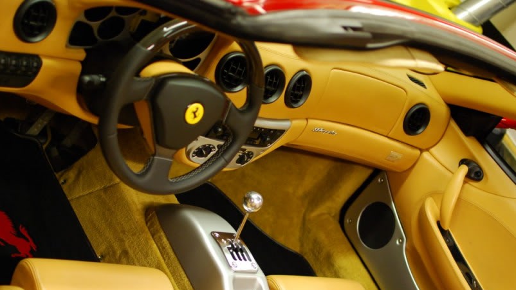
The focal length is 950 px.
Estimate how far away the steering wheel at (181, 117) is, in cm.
185.1
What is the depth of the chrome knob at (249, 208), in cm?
221.4
